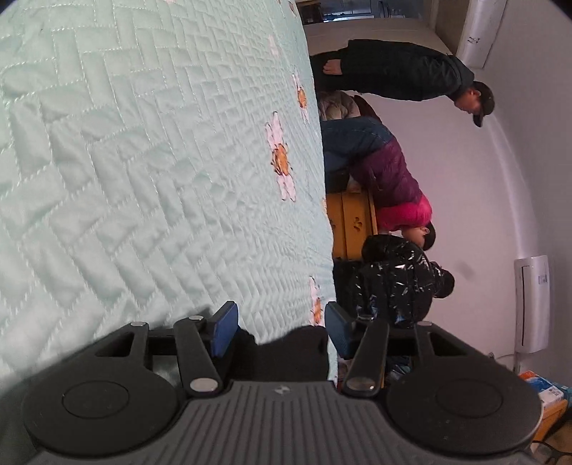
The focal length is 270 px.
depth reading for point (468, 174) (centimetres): 180
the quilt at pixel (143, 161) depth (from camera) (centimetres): 12
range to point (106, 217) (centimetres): 9
